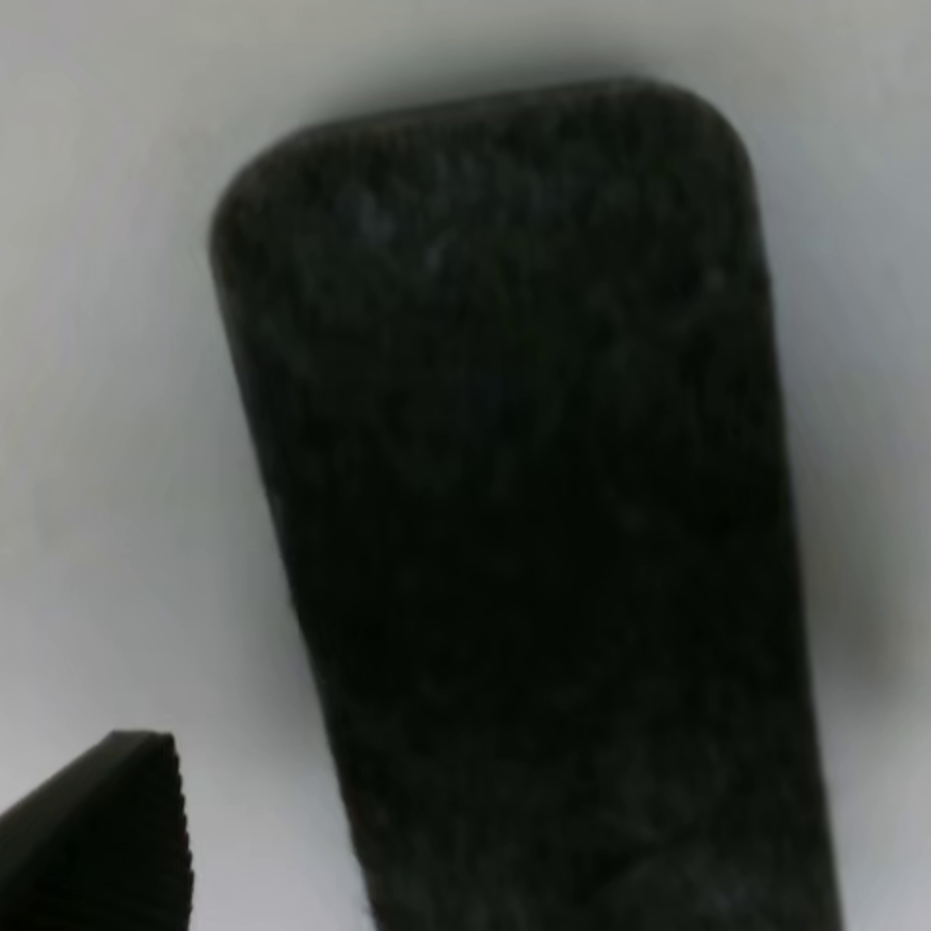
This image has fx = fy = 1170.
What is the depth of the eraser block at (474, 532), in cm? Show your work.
Actual span ≈ 5.3 cm
Opposite edges: (283, 554), (790, 497)
Span in pixels = √((790 - 283)² + (554 - 497)²) = 510 px
Depth = focal length × actual span / span in pixels = 1170 × 5.3 / 510 = 12.2 cm
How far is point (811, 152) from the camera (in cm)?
12.5
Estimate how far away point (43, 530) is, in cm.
13.4
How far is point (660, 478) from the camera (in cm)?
11.9
